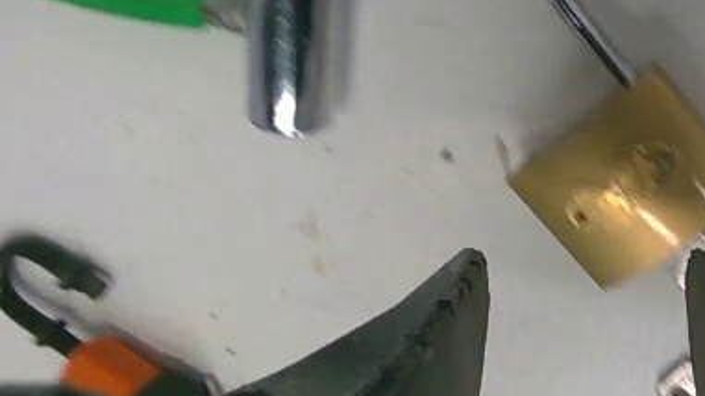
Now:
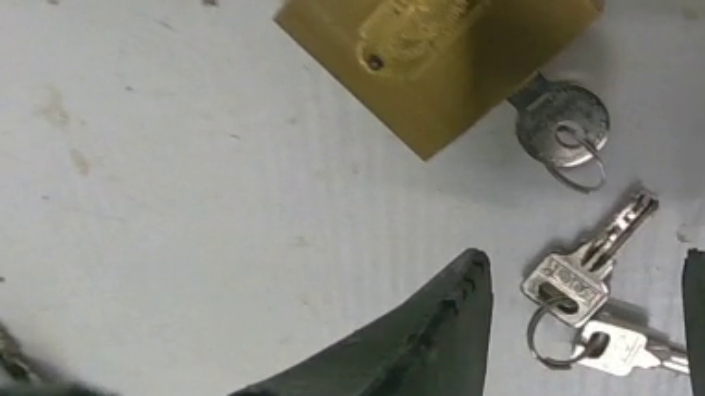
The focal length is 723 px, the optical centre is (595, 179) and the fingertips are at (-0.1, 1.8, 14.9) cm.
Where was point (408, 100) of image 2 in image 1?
[600, 246]
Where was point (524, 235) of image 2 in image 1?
[664, 347]
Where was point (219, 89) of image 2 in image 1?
[440, 220]
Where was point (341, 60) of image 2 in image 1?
[553, 213]
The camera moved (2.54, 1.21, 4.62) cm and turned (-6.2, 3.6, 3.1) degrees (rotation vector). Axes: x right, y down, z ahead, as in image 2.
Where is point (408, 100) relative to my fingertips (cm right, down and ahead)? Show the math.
Match in image 1: (600, 246)
Lens distortion: small
Without the rotation = (600, 246) rotated by (6.2, -3.6, -3.1) degrees = (556, 168)
Disparity in x = 556 - 408 = 148 px
Pixels from centre = 556 - 595 = -39 px
Depth = (focal length * move right - pixels from centre * move ahead) / disparity = (723 * 2.54 - (-39) * 4.62) / 148 = (1836.42 - (-180.18)) / 148 = 2016.6 / 148 = 13.6 cm
Right of the camera = (x - centre x) * depth / focal length = (408 - 595) * 13.6 / 723 = -3.5 cm
Down from the camera = (y - centre y) * depth / focal length = (100 - 179) * 13.6 / 723 = -1.5 cm
From the fingertips = (right, down, depth) - fingertips = (-3.5, -1.5, 13.6) - (-0.1, 1.8, 14.9) = (-3.4, -3.3, -1.3) cm
If I closed now, would that point be between the fingertips? no
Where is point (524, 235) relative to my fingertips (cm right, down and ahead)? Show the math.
Match in image 1: (664, 347)
Lens distortion: small
Without the rotation = (664, 347) rotated by (6.2, -3.6, -3.1) degrees = (624, 263)
Disparity in x = 624 - 524 = 100 px
Pixels from centre = 624 - 595 = 29 px
Depth = (focal length * move right - pixels from centre * move ahead) / disparity = (723 * 2.54 - 29 * 4.62) / 100 = (1836.42 - 133.98) / 100 = 1702.44 / 100 = 17.0 cm
Right of the camera = (x - centre x) * depth / focal length = (524 - 595) * 17.0 / 723 = -1.7 cm
Down from the camera = (y - centre y) * depth / focal length = (235 - 179) * 17.0 / 723 = 1.3 cm
From the fingertips = (right, down, depth) - fingertips = (-1.7, 1.3, 17.0) - (-0.1, 1.8, 14.9) = (-1.6, -0.5, 2.1) cm
If I closed now, would that point be between the fingertips? no
